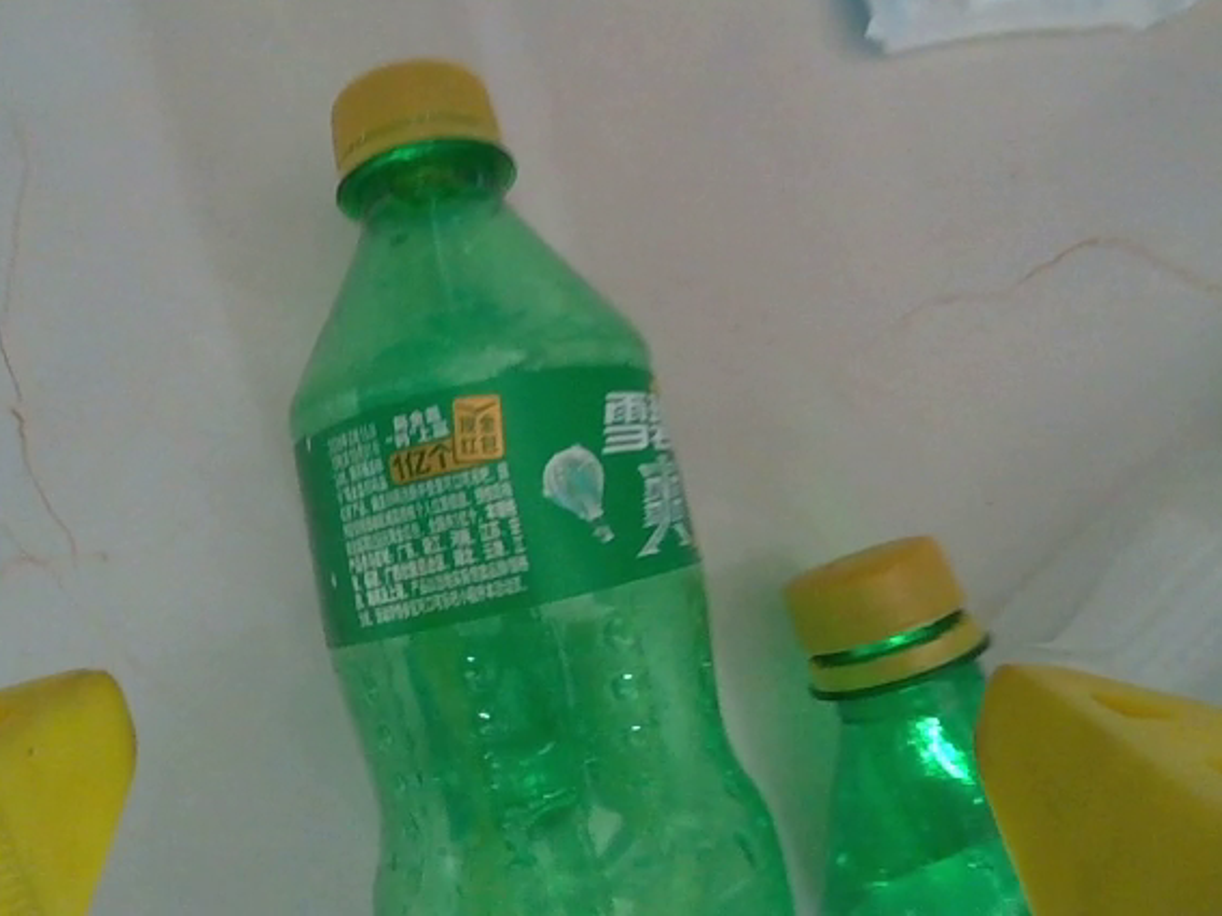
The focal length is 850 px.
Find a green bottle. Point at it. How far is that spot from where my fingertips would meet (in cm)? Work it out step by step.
Where the fingertips would meet: pixel (552, 712), depth ~ 9.4 cm
Green bottle: pixel (509, 583), depth ~ 11.0 cm
Forward = object depth - fingertip depth = 11.0 - 9.4 = 1.6 cm
Right of the fingertips ~ -0.5 cm
Down from the fingertips ~ -1.1 cm
Straight-line distance = sqrt(forward**2 + right**2 + down**2) = sqrt(1.6**2 + (-0.5)**2 + (-1.1)**2) = 2.0 cm
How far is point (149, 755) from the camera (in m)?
0.150
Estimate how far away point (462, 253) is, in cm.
13.1
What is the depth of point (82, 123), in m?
0.175
